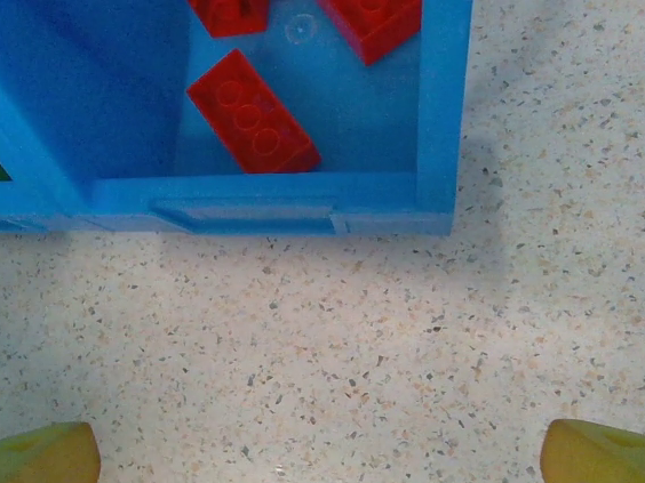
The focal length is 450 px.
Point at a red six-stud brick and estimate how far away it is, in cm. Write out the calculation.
Position in the image: (253, 114)
Opposite edges: (225, 147), (280, 103)
Size in the image = sqrt((280 - 225)^2 + (147 - 103)^2) = 70 px
Actual size ≈ 3.1 cm
Distance = focal length * actual size / size in the image = 450 * 3.1 / 70 = 19.9 cm
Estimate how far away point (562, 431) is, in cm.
8.7
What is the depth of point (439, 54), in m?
0.108
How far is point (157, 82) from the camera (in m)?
0.216
